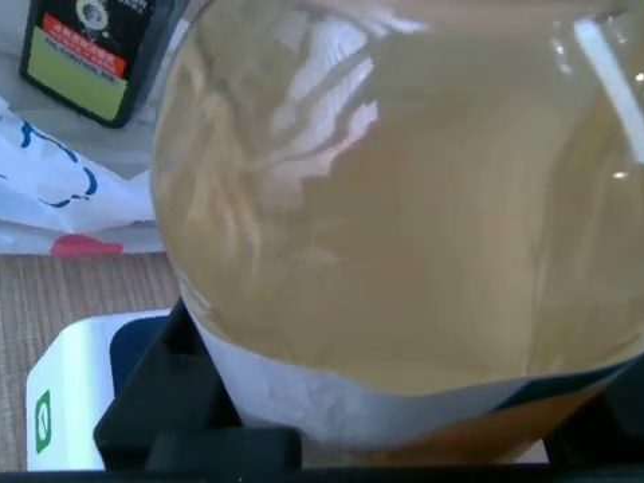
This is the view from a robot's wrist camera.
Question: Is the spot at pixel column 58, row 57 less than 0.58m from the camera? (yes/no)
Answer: yes

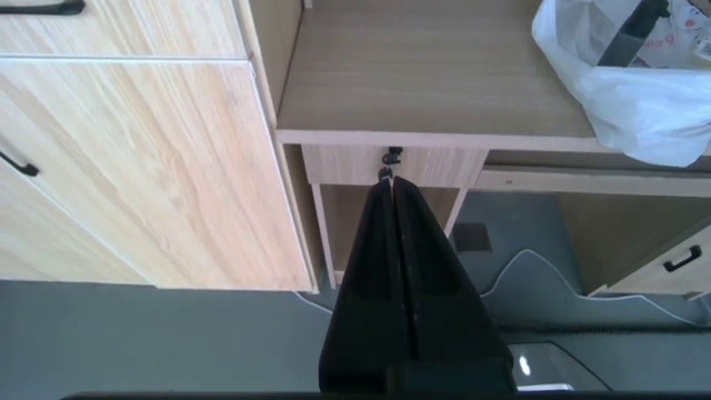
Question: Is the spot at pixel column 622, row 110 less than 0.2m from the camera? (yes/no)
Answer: no

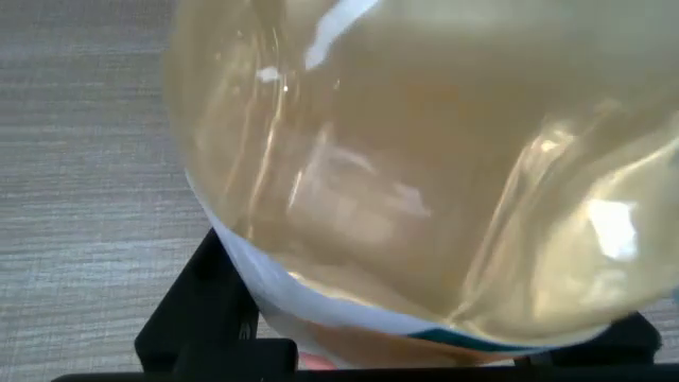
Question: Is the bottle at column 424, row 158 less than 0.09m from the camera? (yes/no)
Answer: no

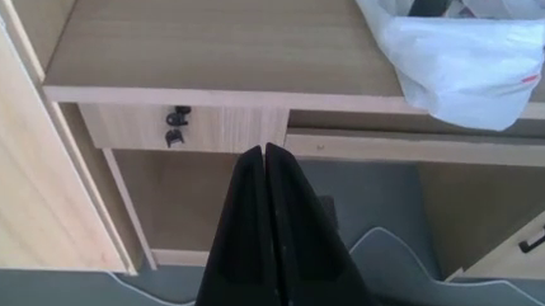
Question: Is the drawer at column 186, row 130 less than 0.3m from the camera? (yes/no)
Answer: no

